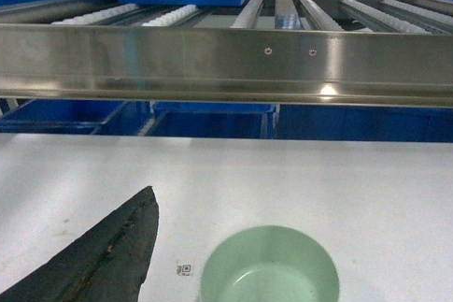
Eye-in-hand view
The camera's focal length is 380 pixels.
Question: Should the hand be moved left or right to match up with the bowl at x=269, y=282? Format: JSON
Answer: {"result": "left"}

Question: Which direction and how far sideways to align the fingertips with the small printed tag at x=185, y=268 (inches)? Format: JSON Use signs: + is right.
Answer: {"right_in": -4.1}

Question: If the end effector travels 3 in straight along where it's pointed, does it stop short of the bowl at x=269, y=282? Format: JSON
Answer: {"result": true}

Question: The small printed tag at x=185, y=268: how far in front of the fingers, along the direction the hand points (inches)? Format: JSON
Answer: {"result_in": 6.7}

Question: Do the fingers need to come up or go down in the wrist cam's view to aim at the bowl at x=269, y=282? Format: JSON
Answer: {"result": "down"}

